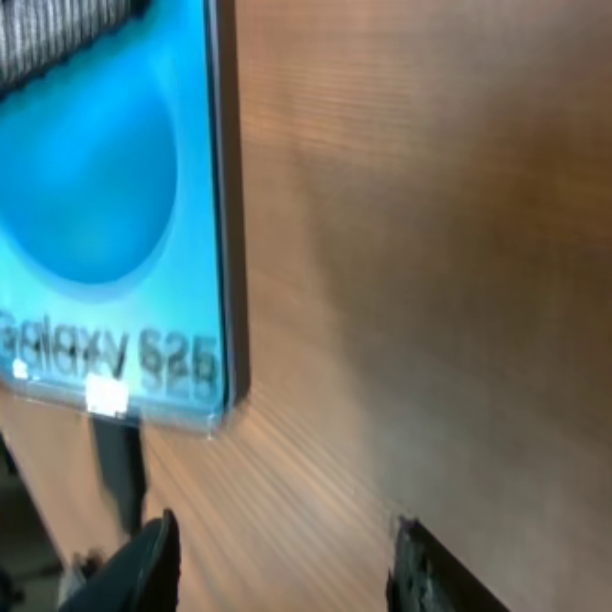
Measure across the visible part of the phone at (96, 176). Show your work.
Real span ≈ 7.0 cm
Edges: (91, 47), (106, 415)
Span in pixels = sqrt((106 - 91)^2 + (415 - 47)^2) = 368 px
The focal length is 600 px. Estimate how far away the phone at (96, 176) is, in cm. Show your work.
Depth = focal length * real span / span in pixels = 600 * 7.0 / 368 = 11.4 cm
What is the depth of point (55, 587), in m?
2.457
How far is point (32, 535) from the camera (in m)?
2.360
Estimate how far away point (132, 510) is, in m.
0.139
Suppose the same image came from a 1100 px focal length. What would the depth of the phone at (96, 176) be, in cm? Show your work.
Depth = focal length * real span / span in pixels = 1100 * 7.0 / 368 = 20.9 cm
